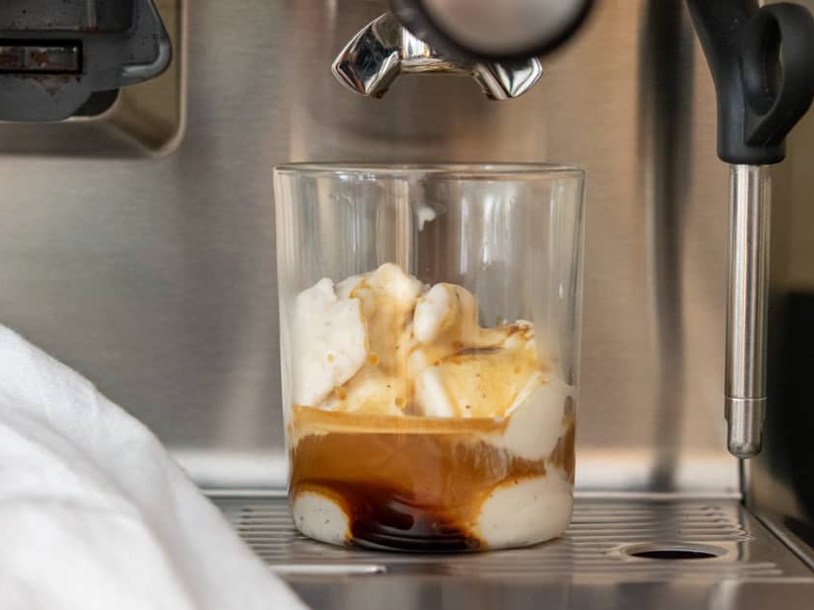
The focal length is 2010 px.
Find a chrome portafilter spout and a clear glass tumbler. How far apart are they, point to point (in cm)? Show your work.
Chrome portafilter spout: pixel (421, 56), depth ≈ 50.0 cm
Clear glass tumbler: pixel (429, 351), depth ≈ 49.7 cm
Difference in the image plane ≈ 7.4 cm
Depth difference = 50.0 - 49.7 = 0.3 cm
Straight-line distance = sqrt(difference in the image plane^2 + depth difference^2) = sqrt(7.4^2 + 0.3^2) = 7.4 cm
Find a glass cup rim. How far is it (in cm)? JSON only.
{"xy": [433, 170], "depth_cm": 49.9}
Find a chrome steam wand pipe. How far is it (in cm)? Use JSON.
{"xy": [746, 309], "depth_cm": 49.5}
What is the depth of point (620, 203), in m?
0.57
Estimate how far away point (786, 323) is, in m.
0.55
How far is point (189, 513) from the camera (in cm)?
44.8
